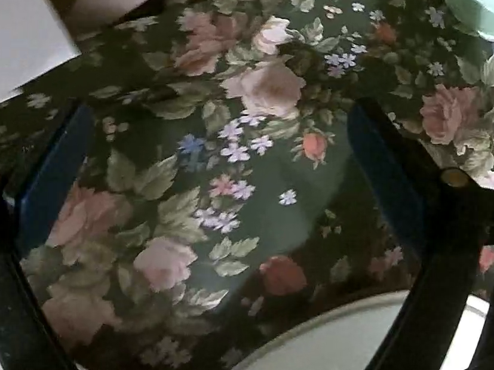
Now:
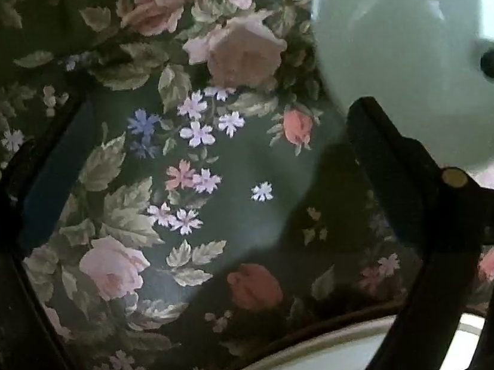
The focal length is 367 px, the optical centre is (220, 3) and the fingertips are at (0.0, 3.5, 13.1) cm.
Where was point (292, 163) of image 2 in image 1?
[311, 174]
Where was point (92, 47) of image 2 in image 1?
[148, 84]
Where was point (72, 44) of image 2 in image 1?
[135, 81]
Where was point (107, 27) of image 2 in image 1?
[164, 67]
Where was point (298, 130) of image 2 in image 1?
[315, 149]
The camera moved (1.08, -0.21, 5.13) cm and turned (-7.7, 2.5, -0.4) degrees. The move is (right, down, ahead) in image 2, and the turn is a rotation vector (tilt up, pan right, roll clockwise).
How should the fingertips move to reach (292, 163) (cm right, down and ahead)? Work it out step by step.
Match in image 1: (311, 174)
Lens distortion: too large to triangulate
Depth by eye ~ 17.2 cm
Right of the camera ~ 3.6 cm
Down from the camera ~ 8.1 cm
Offset = (right, down, depth) - fingertips = (3.6, 8.1, 17.2) - (0.0, 3.5, 13.1) = (3.6, 4.6, 4.1) cm
Between the fingers? no
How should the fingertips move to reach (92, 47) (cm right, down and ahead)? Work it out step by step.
Match in image 1: (148, 84)
Lens distortion: too large to triangulate
Depth by eye ~ 17.8 cm
Right of the camera ~ -6.5 cm
Down from the camera ~ 2.2 cm
Offset = (right, down, depth) - fingertips = (-6.5, 2.2, 17.8) - (0.0, 3.5, 13.1) = (-6.5, -1.3, 4.7) cm
Between the fingers? no
